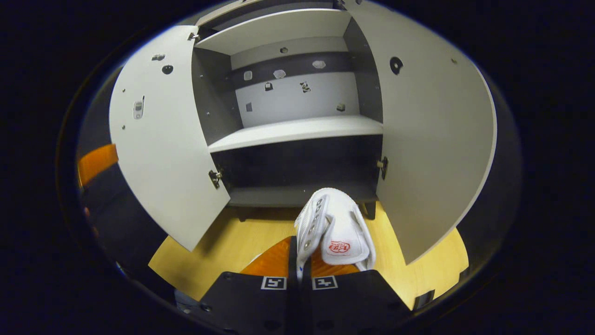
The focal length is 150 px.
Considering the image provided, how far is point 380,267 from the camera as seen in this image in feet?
0.885

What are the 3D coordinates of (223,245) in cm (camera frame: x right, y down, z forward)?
(-25.9, 29.5, 41.1)

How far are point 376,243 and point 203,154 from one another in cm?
57.4

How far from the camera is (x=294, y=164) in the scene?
623 mm

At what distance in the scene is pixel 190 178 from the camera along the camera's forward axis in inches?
11.79

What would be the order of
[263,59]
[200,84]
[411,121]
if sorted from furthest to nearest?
[263,59] > [200,84] > [411,121]

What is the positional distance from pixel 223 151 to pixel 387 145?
1.559 ft

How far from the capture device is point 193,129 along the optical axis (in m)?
0.306

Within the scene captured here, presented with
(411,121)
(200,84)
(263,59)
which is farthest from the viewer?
(263,59)

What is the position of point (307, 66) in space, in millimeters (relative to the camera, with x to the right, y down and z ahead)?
(37, -456, 437)

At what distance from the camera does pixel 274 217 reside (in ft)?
1.736

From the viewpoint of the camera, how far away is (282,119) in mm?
570

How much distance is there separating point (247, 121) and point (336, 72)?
435 mm

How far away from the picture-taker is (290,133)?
0.331 meters

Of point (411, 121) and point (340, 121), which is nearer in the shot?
point (411, 121)

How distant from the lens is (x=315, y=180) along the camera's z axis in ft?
1.605

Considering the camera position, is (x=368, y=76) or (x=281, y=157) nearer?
(x=368, y=76)

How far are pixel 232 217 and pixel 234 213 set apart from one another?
25 mm

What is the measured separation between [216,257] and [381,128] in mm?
638

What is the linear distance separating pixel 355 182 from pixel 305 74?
19.02 inches

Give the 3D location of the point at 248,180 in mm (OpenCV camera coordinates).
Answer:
(-192, 42, 555)

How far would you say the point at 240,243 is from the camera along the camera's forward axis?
0.424 metres
